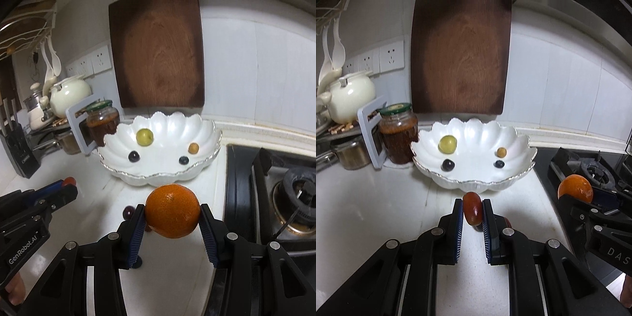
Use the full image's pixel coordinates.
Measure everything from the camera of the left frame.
- Tell me the distance from the camera to the bowl seen at (126, 175).
A. 235 mm
B. 471 mm
- A.
- How far is it from the spot at pixel (262, 122) over to the dark plum seen at (128, 212)?
A. 421 mm
B. 728 mm
- A.
- Is the dark plum seen at (128, 212) more distant from the camera than 500 mm?
A. No
B. Yes
- A.
- how far is the bowl seen at (126, 175) from the spot at pixel (197, 40) in real life
A. 344 mm
B. 561 mm
- A.
- Checking: how far is the spot at pixel (94, 216) from my camera right now?
A. 259 mm
B. 560 mm
- A.
- depth of the spot at pixel (217, 148)
A. 265 mm
B. 160 mm
- A.
